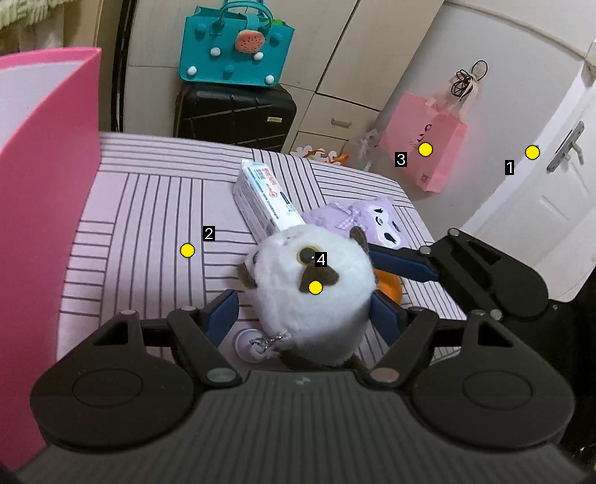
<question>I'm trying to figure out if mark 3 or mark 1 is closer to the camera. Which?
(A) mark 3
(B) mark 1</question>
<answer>B</answer>
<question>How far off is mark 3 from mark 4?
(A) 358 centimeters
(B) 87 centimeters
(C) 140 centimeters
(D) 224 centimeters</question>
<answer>B</answer>
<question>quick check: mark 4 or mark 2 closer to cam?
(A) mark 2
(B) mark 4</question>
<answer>B</answer>
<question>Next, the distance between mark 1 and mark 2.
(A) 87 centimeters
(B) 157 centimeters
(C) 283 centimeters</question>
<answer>A</answer>
